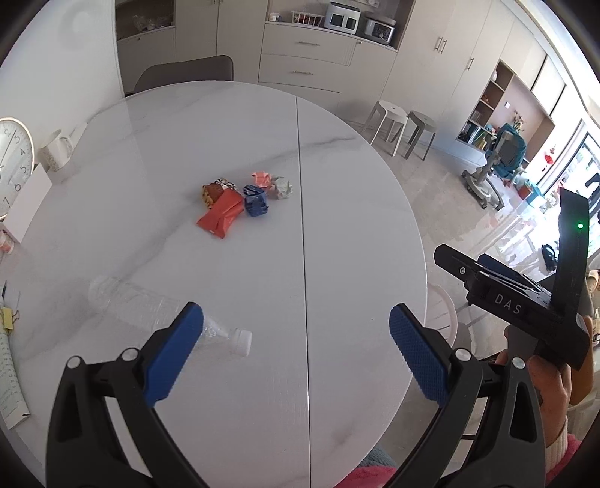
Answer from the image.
The actual distance between the surface at [444, 337] and the surface at [390, 205] is close to 466mm.
The real-world distance between the surface at [449, 261] and the surface at [306, 387] is approximately 220mm.
Between the surface at [471, 171] and the surface at [239, 161], the distance is 3115mm.
The depth of the surface at [306, 387] is 249mm.
The surface at [449, 261] sits 153mm from the camera.
The surface at [390, 205] sits 445mm from the camera.
Between the surface at [366, 385] and the surface at [444, 337], the one more in the foreground is the surface at [366, 385].
